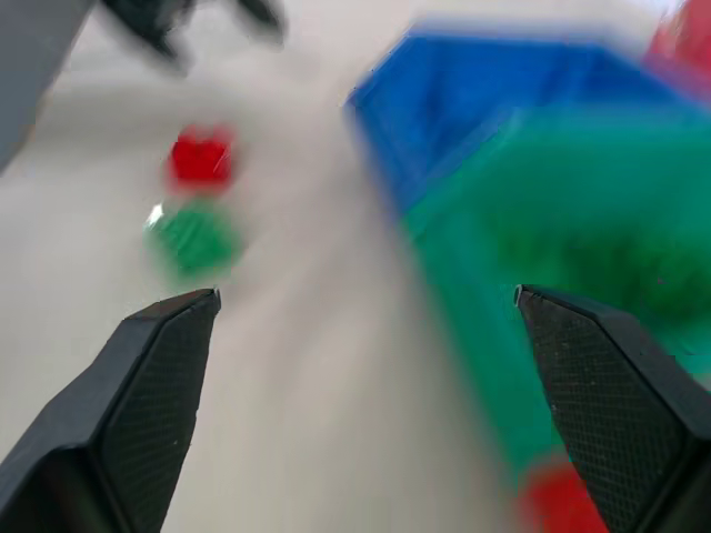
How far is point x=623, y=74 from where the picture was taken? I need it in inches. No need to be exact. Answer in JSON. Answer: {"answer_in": 11}
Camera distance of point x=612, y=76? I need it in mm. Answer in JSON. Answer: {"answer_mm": 283}
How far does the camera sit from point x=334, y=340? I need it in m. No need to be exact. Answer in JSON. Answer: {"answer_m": 0.20}
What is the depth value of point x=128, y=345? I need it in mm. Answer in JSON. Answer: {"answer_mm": 67}
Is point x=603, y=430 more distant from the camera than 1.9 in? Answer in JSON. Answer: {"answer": true}
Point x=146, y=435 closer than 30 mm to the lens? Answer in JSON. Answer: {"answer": false}
